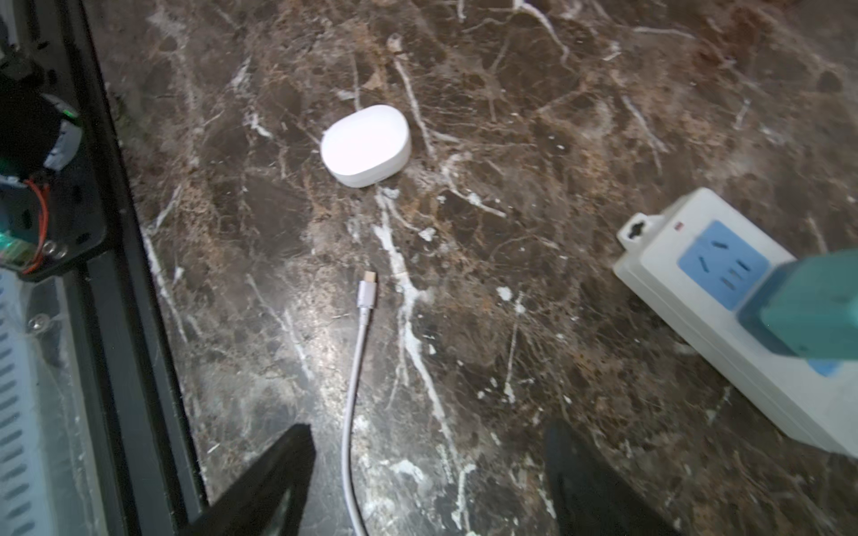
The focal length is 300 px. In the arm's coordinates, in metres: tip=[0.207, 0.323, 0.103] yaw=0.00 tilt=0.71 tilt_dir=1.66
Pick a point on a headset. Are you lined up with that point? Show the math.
Headset: at (365, 144)
Where the gripper would land if lowered straight down: (441, 394)
Gap right in the picture ≈ -0.047 m
Gap up in the picture ≈ 0.145 m
Picture right, in the arm's axes = (cos(yaw), sin(yaw)) = (cos(0.00), sin(0.00)) = (1.000, 0.000)
Picture up, in the arm's axes = (-sin(yaw), cos(yaw)) = (0.000, 1.000)
Move = gap right * picture right + gap up * picture up = -0.047 * (1.000, 0.000) + 0.145 * (0.000, 1.000) = (-0.047, 0.145) m
New position = tip + move = (0.207, 0.323) + (-0.047, 0.145) = (0.160, 0.468) m
Length of the move = sqrt((-0.047)^2 + 0.145^2) = 0.152 m
Lined up (within 0.02 m)? 0.152 >= 0.02, so no
